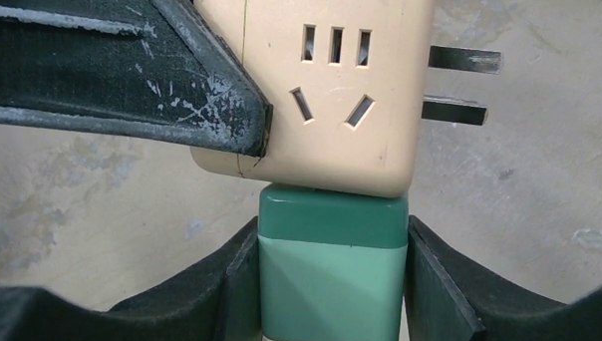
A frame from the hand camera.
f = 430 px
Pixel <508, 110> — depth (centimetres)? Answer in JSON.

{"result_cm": 28.3}

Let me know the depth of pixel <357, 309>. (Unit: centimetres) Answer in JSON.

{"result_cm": 11.4}

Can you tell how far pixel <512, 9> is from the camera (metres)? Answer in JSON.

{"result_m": 0.314}

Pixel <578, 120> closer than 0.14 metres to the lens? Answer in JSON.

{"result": false}

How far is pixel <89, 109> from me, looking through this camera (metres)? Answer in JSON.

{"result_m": 0.103}

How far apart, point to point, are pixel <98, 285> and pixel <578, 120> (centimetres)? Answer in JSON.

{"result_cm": 37.5}

